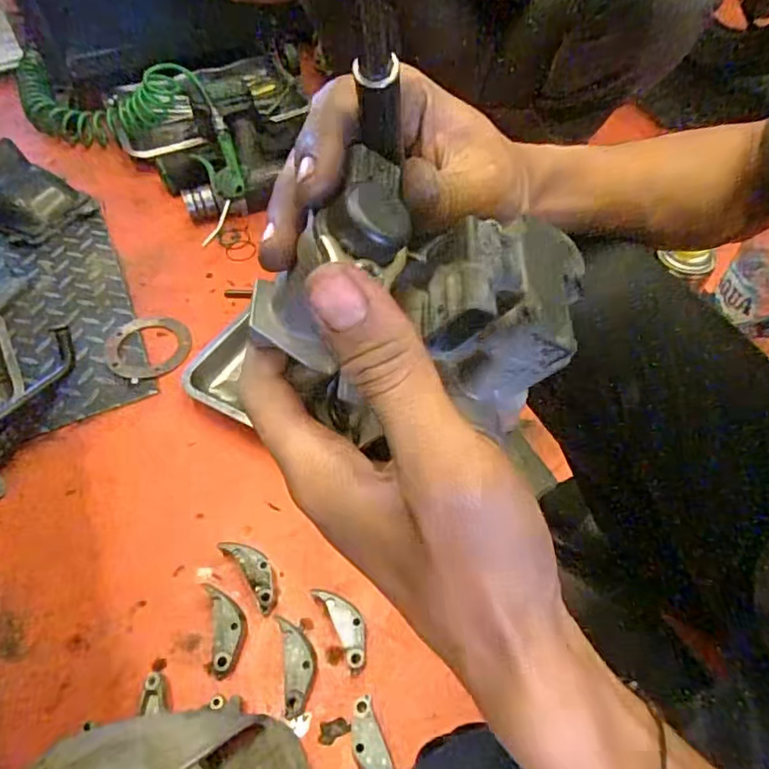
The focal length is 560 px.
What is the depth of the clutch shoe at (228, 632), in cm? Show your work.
Edge pixels: (216, 587), (220, 679)
Real span parallel to the image plane: about 9.3 cm
Span in the image = sqrt((220 - 216)^2 + (679 - 587)^2) = 92 px
Depth = focal length * real span / span in the image = 560 * 9.3 / 92 = 56.6 cm
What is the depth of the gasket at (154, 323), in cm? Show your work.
Edge pixels: (105, 349), (191, 349)
Real span parallel to the image plane: about 12.4 cm
Span in the image = 191 - 105 = 86 px
Depth = focal length * real span / span in the image = 560 * 12.4 / 86 = 80.7 cm
